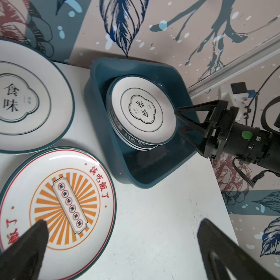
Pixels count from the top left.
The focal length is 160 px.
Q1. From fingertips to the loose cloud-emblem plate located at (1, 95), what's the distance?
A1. 10.2 inches

